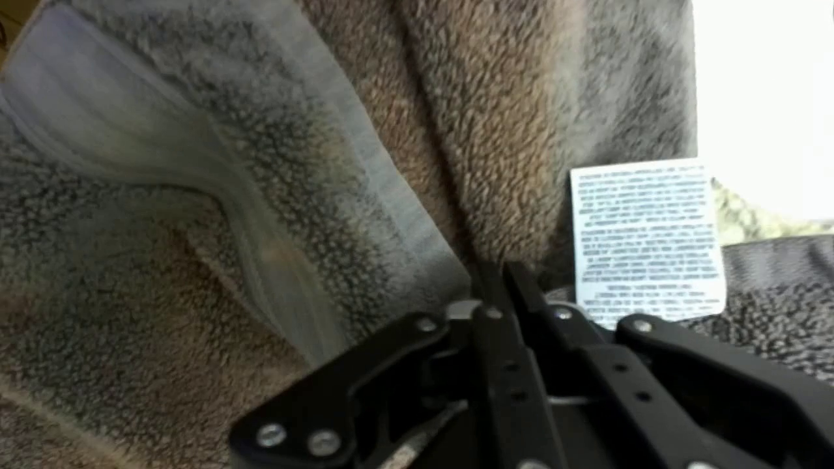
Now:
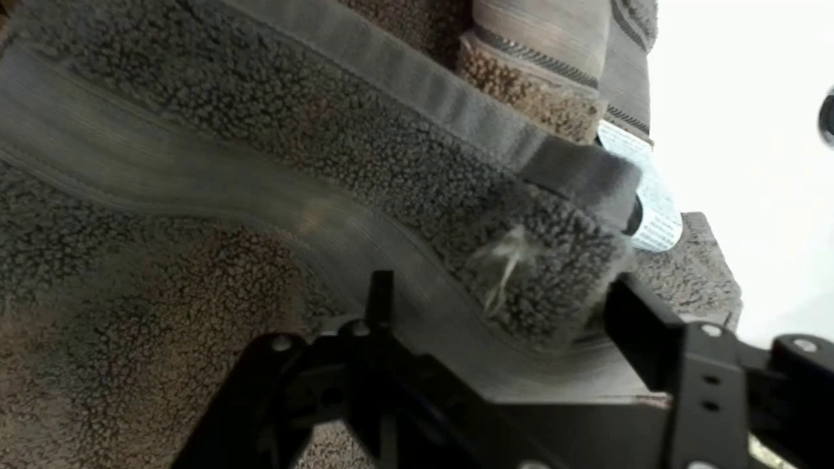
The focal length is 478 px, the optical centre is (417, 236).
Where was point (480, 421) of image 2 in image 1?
on the gripper
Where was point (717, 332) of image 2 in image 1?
on the gripper
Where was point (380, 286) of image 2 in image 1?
on the gripper
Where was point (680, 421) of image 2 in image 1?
on the gripper
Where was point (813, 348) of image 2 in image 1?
on the gripper
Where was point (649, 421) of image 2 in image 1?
on the gripper
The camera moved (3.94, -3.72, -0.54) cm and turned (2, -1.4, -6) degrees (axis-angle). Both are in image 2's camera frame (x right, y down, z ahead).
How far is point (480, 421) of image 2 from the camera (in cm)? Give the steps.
Same point in image 1: it moves with the camera, so can't triangulate
Estimated depth ≈ 8.0 cm
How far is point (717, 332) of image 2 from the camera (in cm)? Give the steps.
Same point in image 1: it moves with the camera, so can't triangulate
Estimated depth ≈ 11.8 cm
